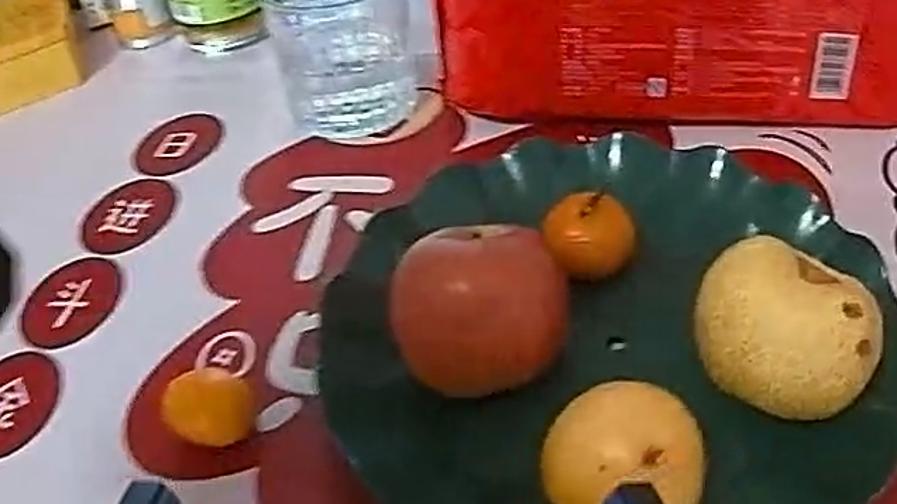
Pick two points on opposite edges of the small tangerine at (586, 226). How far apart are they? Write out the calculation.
Real size ≈ 3.8 cm
Opposite edges: (570, 194), (611, 276)
Size in pixels = sqrt((611 - 570)^2 + (276 - 194)^2) = 92 px
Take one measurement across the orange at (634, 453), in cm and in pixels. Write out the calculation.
Real size ≈ 5.3 cm
Opposite edges: (538, 466), (704, 445)
Size in pixels = sqrt((704 - 538)^2 + (466 - 445)^2) = 167 px
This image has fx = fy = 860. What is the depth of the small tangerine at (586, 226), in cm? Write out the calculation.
Depth = focal length * real size / size in pixels = 860 * 3.8 / 92 = 35.5 cm
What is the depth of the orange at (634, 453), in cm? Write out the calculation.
Depth = focal length * real size / size in pixels = 860 * 5.3 / 167 = 27.3 cm
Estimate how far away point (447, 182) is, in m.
0.399
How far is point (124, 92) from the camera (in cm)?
56.3
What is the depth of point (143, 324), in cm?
39.2
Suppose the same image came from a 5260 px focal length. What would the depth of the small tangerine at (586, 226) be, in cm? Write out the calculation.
Depth = focal length * real size / size in pixels = 5260 * 3.8 / 92 = 217.3 cm
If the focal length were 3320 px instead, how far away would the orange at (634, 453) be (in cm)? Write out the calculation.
Depth = focal length * real size / size in pixels = 3320 * 5.3 / 167 = 105.4 cm
